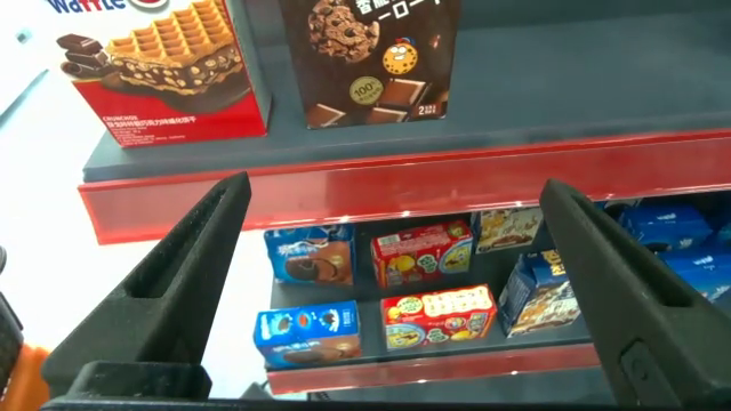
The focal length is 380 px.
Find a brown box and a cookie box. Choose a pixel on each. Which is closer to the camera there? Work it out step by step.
Brown box: pixel (371, 46), depth ≈ 20.1 cm
Cookie box: pixel (446, 315), depth ≈ 49.1 cm
Compare the depths: 20.1 < 49.1
Closer: brown box
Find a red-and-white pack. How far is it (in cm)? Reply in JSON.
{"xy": [153, 63], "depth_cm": 19.7}
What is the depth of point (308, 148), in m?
0.231
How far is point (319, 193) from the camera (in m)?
0.234
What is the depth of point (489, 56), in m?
0.288
